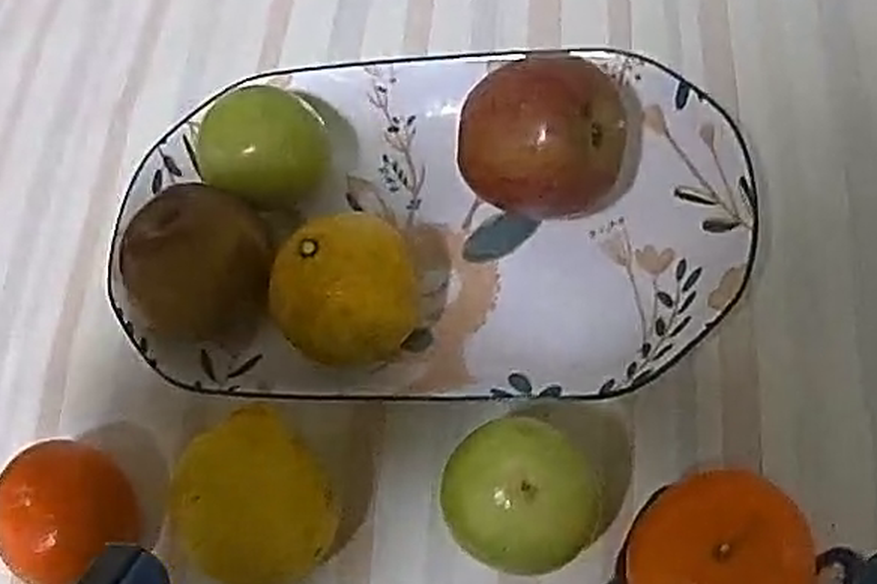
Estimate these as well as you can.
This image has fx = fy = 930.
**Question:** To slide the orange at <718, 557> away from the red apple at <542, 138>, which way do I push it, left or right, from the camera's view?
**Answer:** right

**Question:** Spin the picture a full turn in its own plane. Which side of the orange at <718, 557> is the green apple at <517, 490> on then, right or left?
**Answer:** left

